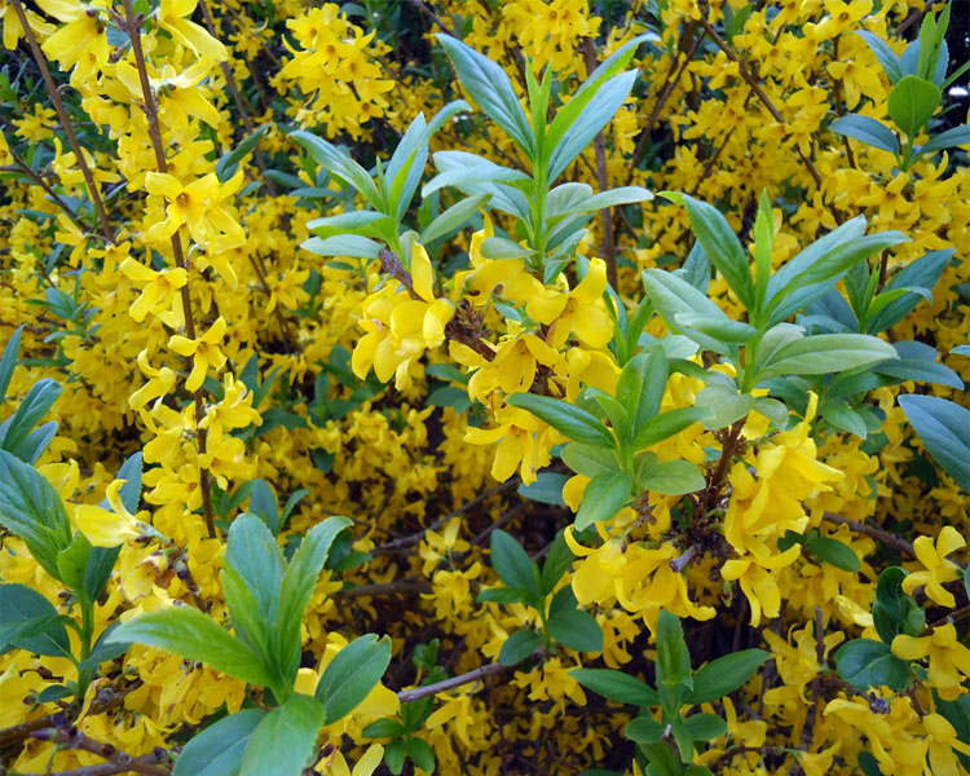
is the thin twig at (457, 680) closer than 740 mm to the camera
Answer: Yes
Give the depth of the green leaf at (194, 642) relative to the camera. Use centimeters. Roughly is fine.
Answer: Approx. 33 cm
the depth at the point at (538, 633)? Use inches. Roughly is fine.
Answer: Approx. 21 in
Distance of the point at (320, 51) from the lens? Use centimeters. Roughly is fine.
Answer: Approx. 70 cm
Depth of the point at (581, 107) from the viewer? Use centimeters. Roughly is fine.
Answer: Approx. 36 cm
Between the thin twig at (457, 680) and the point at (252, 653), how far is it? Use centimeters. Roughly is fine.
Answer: Approx. 16 cm
